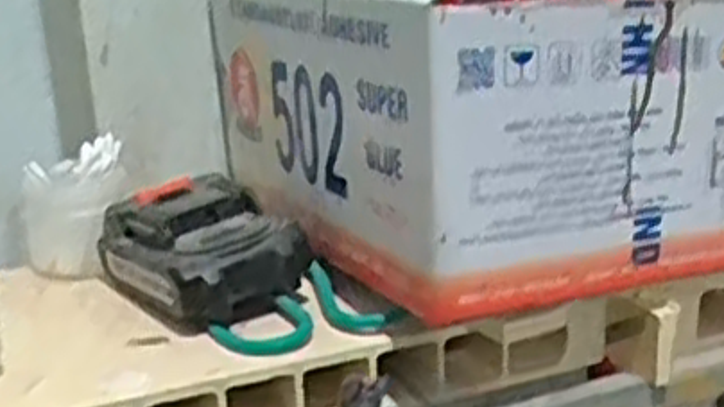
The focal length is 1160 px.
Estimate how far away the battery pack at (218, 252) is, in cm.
61.5
